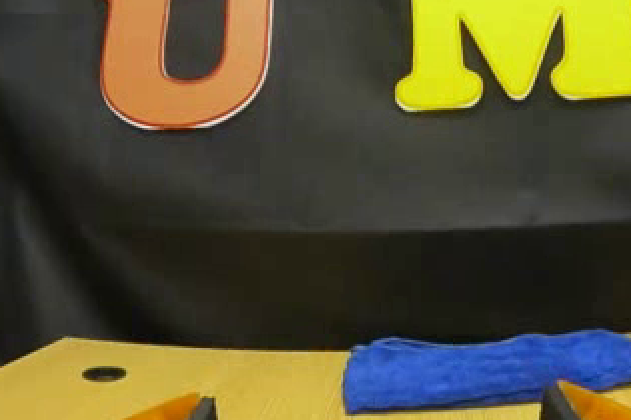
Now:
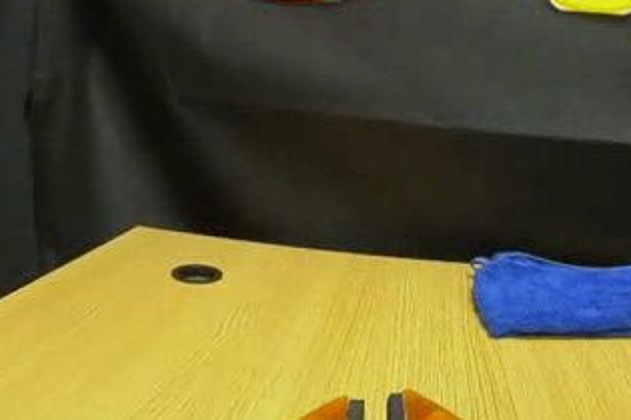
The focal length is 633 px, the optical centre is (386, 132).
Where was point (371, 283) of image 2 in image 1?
[256, 375]
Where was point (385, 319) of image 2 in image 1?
[259, 404]
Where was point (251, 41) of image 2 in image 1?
[142, 169]
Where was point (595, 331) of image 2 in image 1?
[448, 405]
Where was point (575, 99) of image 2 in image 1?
[429, 190]
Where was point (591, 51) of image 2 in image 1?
[443, 145]
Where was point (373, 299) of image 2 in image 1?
[254, 387]
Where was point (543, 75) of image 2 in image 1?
[401, 173]
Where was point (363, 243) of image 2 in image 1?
[261, 339]
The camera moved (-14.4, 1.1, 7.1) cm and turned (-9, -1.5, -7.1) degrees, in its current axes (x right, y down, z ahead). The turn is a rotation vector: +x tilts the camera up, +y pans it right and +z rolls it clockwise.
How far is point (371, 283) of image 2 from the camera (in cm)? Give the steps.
Same point in image 1: (256, 375)
Lens distortion: too large to triangulate
Depth ≈ 63.6 cm
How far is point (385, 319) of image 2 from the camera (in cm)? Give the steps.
Same point in image 1: (259, 404)
Lens distortion: too large to triangulate
Depth ≈ 54.1 cm
